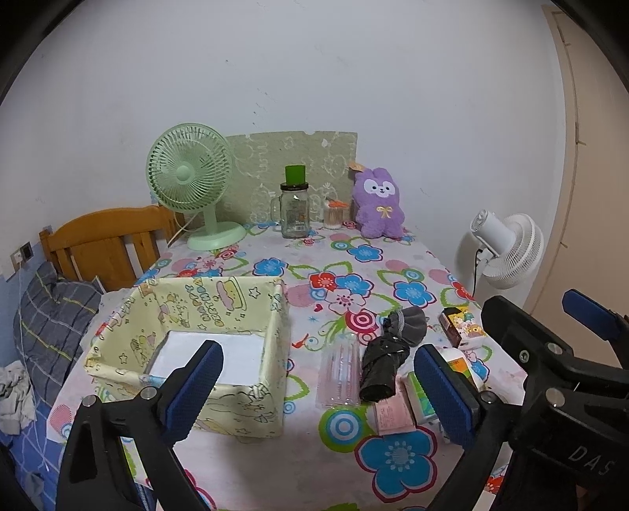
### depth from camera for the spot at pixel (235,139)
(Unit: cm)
60.7

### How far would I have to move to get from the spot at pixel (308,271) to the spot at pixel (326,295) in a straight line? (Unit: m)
0.083

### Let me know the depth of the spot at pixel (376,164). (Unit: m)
0.674

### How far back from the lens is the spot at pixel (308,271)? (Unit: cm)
47.9

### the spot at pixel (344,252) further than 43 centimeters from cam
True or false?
True.

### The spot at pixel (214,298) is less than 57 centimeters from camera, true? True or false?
True.

